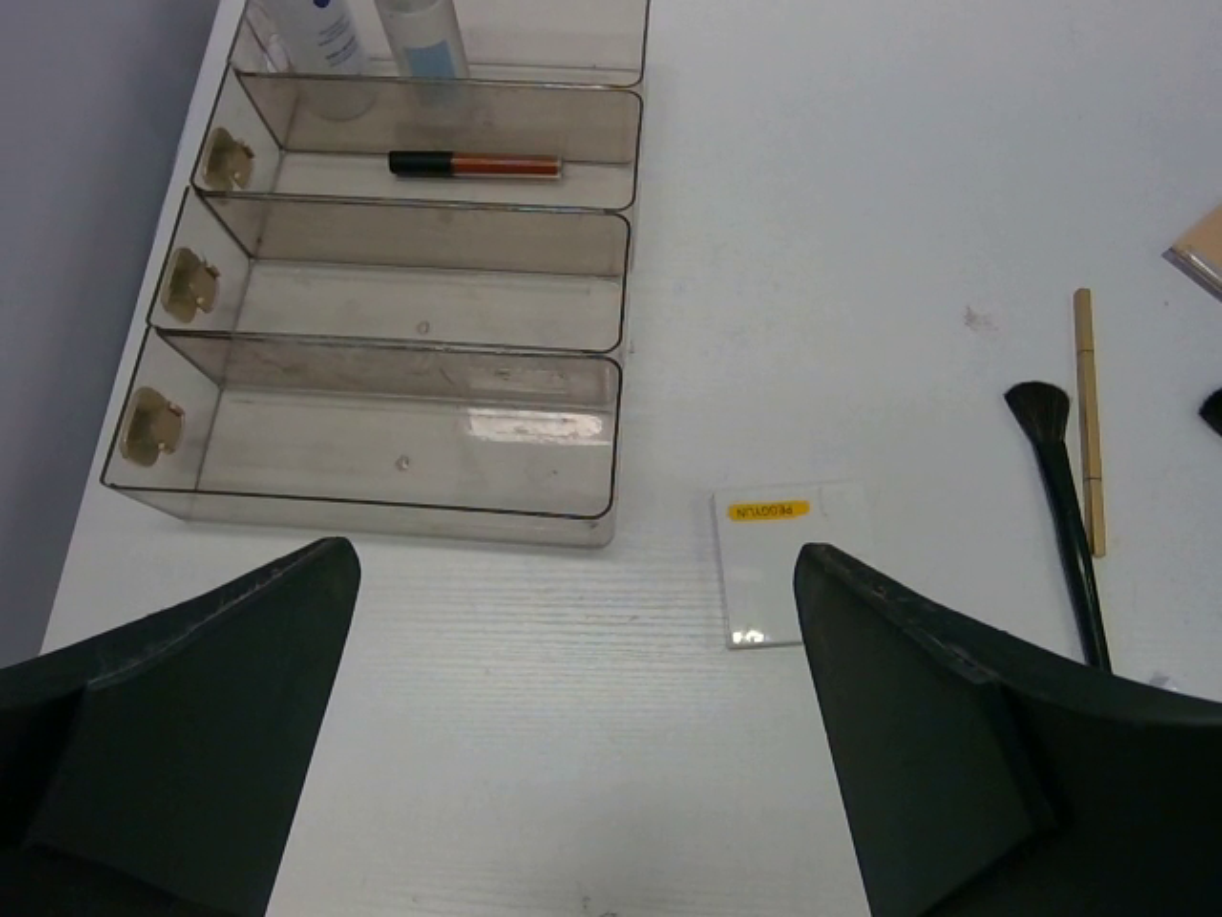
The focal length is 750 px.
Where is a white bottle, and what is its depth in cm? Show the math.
Position in the image: (440, 48)
Edges: (388, 39), (461, 39)
Apparent size = 461 - 388 = 73 px
Actual size ~ 3.9 cm
Depth = focal length * actual size / apparent size = 750 * 3.9 / 73 = 40.1 cm
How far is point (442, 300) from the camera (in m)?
0.42
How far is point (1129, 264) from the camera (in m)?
0.42
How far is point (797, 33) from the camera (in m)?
0.48
